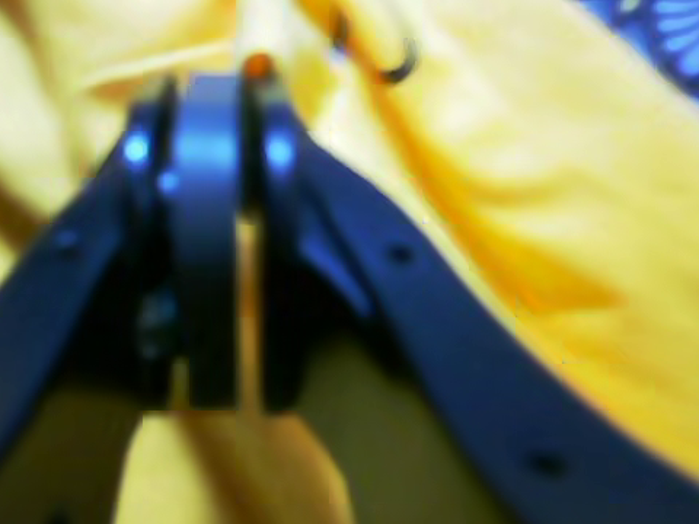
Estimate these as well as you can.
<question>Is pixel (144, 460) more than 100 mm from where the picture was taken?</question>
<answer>Yep.</answer>
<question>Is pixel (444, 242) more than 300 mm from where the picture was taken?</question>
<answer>Nope.</answer>
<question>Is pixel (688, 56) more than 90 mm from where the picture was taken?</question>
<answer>Yep.</answer>
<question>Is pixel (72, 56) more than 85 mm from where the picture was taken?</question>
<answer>Yep.</answer>
